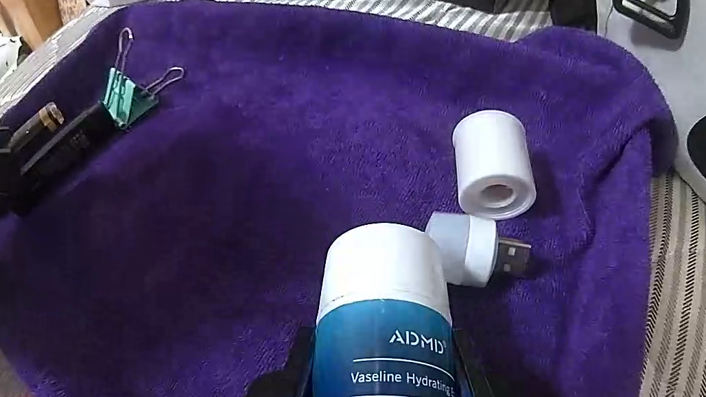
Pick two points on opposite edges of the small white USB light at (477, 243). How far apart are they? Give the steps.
Actual span ≈ 2.1 cm
Endpoints: (473, 285), (480, 218)
Span in the image = √((480 − 473)² + (285 − 218)²) = 67 px
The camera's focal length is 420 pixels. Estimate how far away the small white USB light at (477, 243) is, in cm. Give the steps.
Distance from the camera = focal length × actual span / span in the image = 420 × 2.1 / 67 = 13.2 cm
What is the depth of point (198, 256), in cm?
15.6
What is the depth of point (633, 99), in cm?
14.3
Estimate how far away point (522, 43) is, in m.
0.176
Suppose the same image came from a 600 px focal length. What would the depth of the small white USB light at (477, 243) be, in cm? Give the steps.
Distance from the camera = focal length × actual span / span in the image = 600 × 2.1 / 67 = 18.8 cm
